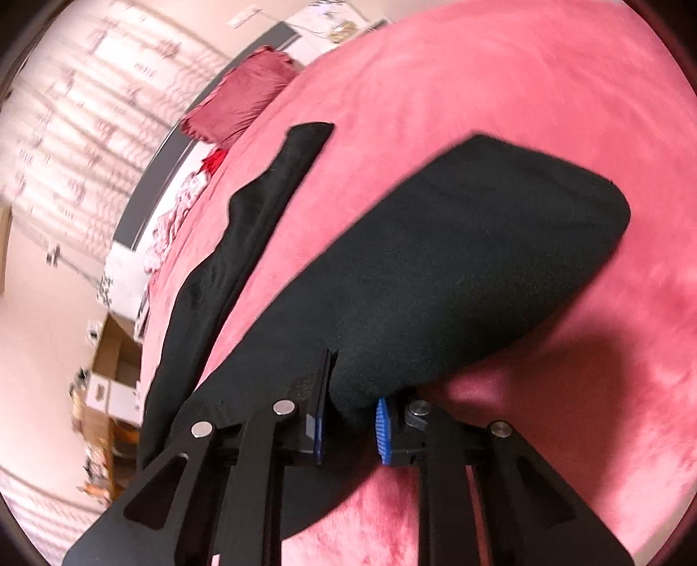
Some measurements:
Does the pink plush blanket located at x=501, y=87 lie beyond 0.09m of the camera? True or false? true
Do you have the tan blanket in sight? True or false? false
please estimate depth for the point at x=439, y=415 approximately 0.071m
